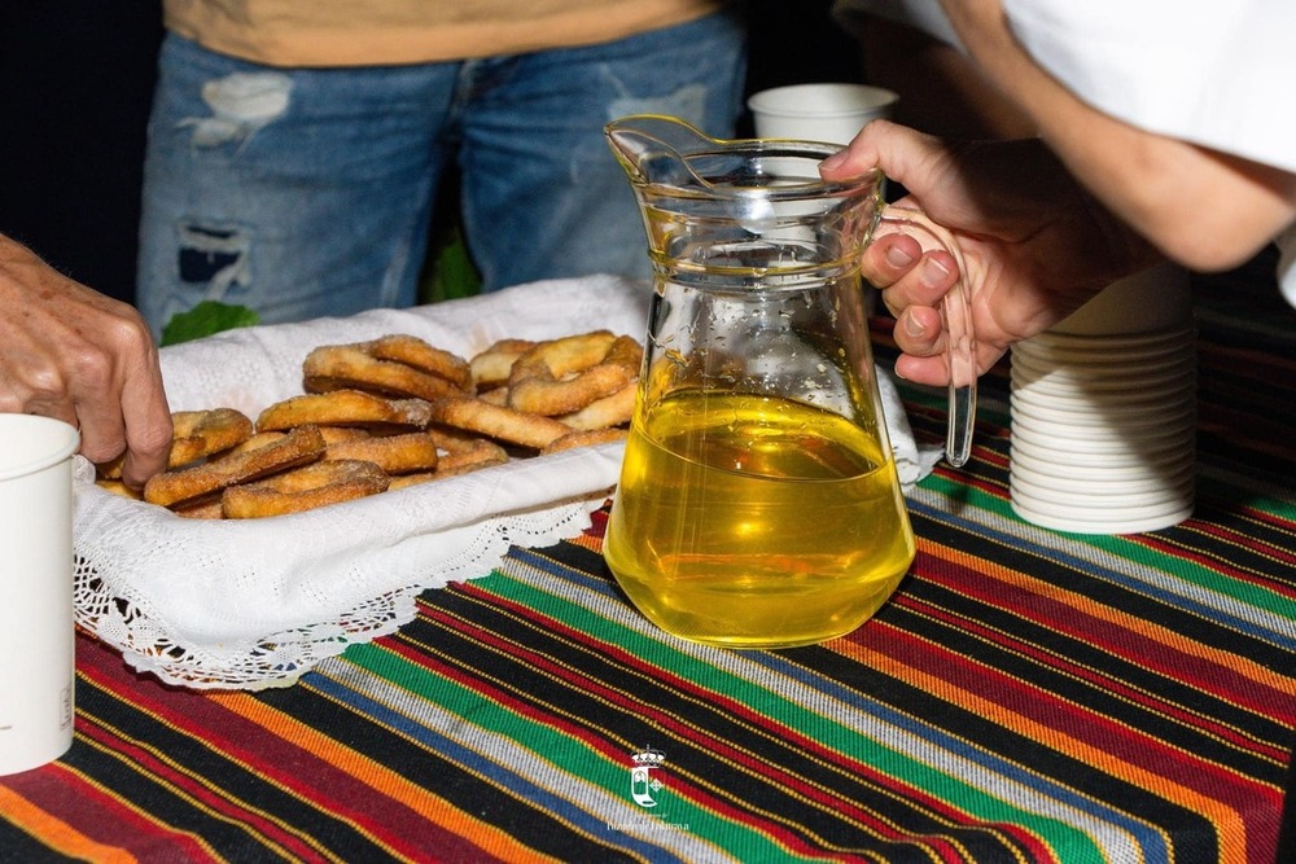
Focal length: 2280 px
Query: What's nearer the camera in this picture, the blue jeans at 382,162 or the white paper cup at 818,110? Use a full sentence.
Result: Weighing the blue jeans at 382,162 against the white paper cup at 818,110 for camera distance, the nearer is the white paper cup.
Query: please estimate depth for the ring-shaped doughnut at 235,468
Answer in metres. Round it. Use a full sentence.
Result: From the lens, the ring-shaped doughnut at 235,468 is about 1.01 metres away.
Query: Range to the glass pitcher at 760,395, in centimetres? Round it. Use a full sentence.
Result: The glass pitcher at 760,395 sits 92 centimetres from the camera.
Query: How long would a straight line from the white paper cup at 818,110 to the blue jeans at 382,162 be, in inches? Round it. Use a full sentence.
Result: As the crow flies, the white paper cup at 818,110 to the blue jeans at 382,162 is 15 inches.
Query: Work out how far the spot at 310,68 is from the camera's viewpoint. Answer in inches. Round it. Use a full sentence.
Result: In this image, the depth of the spot at 310,68 is roughly 59 inches.
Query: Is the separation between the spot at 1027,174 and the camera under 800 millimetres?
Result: Nope
